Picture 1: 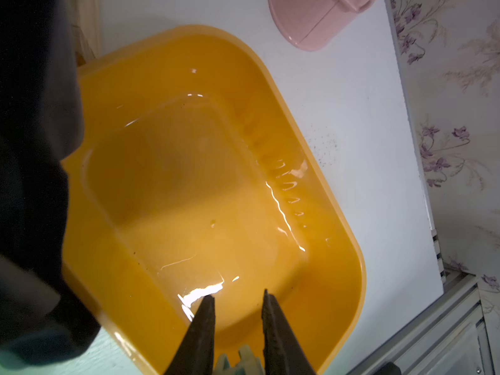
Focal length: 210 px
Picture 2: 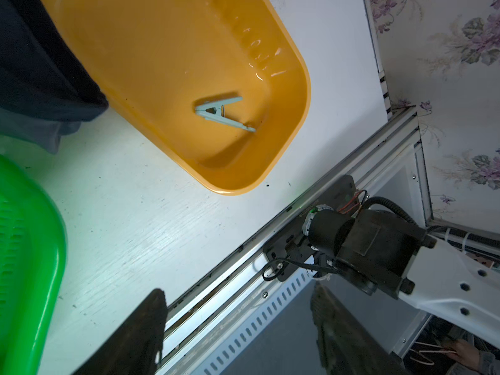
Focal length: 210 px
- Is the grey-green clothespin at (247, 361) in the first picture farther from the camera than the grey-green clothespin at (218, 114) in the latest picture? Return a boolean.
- False
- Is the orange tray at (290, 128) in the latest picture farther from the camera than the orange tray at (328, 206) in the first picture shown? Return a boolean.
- True
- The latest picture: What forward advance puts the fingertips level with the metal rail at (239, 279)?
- 15.5 cm
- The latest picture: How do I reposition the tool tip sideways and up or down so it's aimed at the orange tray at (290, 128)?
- Right 5.5 cm / up 3.3 cm
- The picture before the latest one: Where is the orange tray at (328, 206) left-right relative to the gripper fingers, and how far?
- Right 7.0 cm
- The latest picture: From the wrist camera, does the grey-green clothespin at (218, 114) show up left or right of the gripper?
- Left
